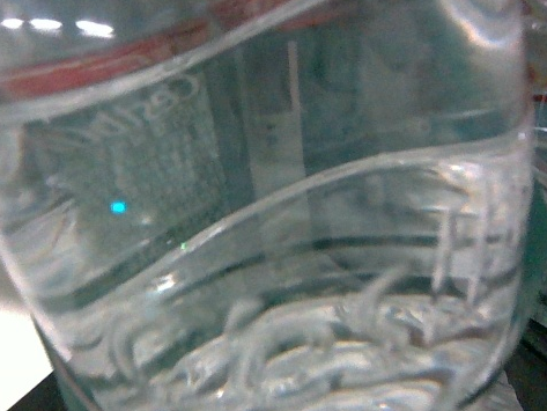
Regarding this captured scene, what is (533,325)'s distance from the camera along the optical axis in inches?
3.34

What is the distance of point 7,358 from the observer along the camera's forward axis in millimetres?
228

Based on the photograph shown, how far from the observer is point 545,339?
81 mm

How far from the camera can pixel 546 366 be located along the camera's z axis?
78 mm

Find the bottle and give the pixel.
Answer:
(257, 291)
